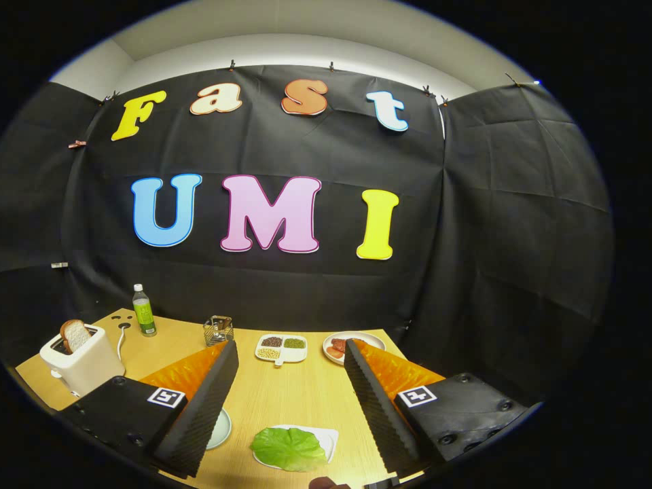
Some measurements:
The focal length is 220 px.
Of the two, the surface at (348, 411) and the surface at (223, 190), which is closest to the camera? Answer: the surface at (348, 411)
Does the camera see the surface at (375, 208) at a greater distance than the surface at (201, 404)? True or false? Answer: true
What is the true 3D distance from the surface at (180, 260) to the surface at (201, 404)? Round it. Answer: 33 inches
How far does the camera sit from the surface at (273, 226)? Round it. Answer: 31 inches
